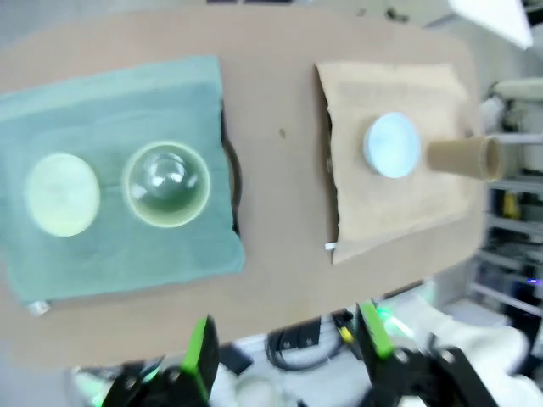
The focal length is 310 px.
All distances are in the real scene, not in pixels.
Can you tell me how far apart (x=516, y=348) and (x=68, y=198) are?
97.3 cm

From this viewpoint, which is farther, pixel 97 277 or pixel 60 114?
pixel 97 277

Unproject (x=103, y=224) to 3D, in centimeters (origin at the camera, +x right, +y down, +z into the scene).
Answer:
(-25.8, 2.4, 42.5)

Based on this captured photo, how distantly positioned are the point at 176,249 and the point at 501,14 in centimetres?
125.5

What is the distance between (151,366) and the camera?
600mm

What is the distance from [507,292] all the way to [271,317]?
115.69 inches

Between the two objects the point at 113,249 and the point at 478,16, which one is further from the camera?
the point at 478,16

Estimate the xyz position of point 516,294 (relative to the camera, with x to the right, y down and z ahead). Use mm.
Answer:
(2328, 819, 2175)

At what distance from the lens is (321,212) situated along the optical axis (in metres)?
0.550

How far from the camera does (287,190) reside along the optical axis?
523 mm

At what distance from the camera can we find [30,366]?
15.78 inches

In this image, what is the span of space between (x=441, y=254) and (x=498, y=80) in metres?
2.451

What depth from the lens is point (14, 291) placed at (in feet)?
1.241

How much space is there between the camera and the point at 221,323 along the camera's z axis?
0.517 metres

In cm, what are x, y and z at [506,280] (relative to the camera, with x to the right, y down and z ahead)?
(230.5, 70.5, 233.7)

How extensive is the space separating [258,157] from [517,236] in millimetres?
2279

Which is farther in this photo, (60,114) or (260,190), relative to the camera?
(260,190)

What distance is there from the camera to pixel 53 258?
399 mm

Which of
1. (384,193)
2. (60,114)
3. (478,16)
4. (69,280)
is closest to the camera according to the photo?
(60,114)

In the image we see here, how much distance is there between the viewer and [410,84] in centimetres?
57.3

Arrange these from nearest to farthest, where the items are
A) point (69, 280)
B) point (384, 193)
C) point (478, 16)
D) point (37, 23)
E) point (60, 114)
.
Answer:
point (60, 114), point (69, 280), point (384, 193), point (478, 16), point (37, 23)

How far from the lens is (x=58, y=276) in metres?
0.402

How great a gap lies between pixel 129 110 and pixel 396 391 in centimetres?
46.0
